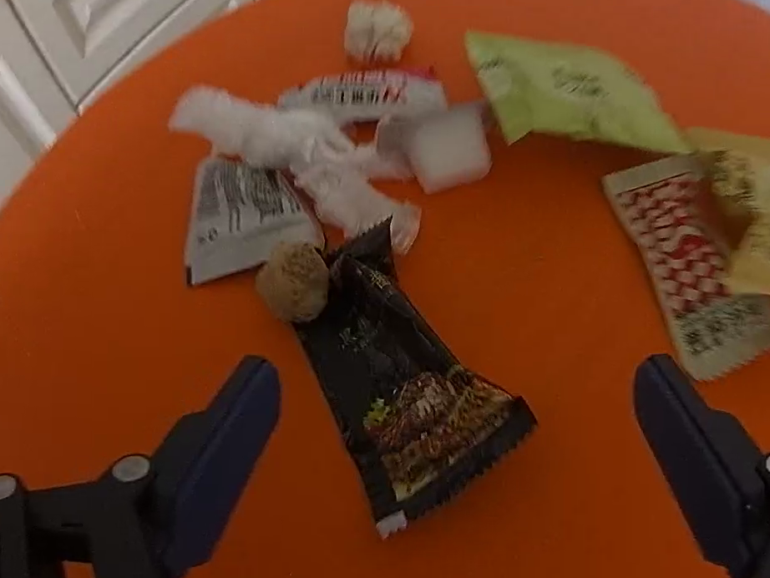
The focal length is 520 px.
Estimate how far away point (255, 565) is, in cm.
12.6
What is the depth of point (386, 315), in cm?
16.1
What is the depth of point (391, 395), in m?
0.150
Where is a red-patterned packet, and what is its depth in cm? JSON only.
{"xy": [691, 256], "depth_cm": 17.1}
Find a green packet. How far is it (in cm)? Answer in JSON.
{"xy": [567, 88], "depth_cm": 19.4}
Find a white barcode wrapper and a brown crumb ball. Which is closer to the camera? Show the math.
White barcode wrapper: at (237, 215), depth ~ 19.2 cm
Brown crumb ball: at (291, 288), depth ~ 16.4 cm
Compare the depths: 16.4 < 19.2
Closer: brown crumb ball
